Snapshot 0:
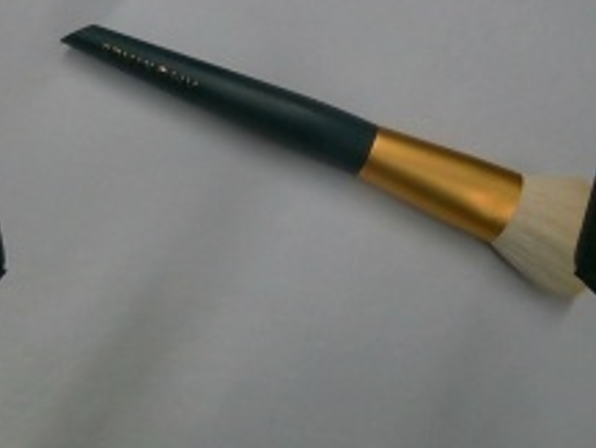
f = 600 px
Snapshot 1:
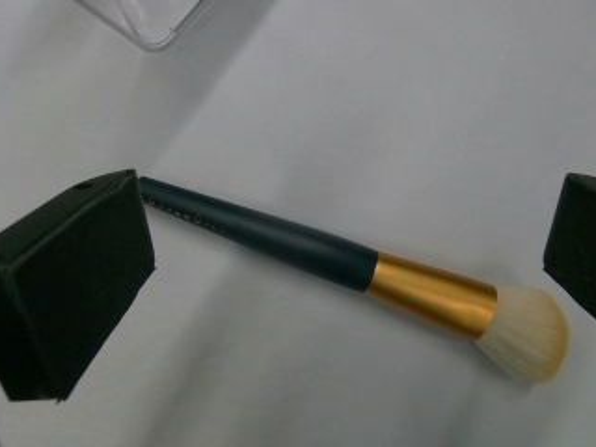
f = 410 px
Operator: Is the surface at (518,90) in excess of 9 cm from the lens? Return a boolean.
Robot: true
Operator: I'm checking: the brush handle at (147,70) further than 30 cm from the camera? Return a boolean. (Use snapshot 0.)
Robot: false
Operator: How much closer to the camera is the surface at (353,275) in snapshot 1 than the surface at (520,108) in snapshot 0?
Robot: 6.3 cm
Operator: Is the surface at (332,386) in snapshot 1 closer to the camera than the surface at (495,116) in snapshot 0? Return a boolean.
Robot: true
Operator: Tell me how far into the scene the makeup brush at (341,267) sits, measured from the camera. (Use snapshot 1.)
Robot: approx. 14.5 cm
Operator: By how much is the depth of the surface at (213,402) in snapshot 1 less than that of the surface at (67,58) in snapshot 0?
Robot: 3.1 cm
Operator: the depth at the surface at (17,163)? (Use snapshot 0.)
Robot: approx. 17.0 cm
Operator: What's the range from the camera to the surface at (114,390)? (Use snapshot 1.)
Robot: approx. 14.9 cm
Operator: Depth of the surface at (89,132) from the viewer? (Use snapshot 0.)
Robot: approx. 17.7 cm
